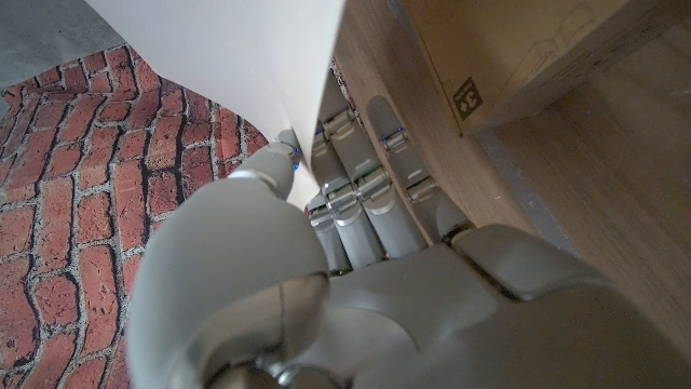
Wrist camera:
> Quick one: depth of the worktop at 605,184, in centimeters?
14.9 cm.
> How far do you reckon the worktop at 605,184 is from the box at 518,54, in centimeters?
10.4 cm.
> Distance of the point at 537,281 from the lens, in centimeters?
5.9 cm.
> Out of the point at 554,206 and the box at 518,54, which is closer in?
The box at 518,54.
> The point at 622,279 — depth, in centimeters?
15.4 cm.
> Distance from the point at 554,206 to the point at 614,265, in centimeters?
4.6 cm.
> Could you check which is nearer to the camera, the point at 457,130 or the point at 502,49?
The point at 502,49.
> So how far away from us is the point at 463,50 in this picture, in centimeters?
14.1 cm.
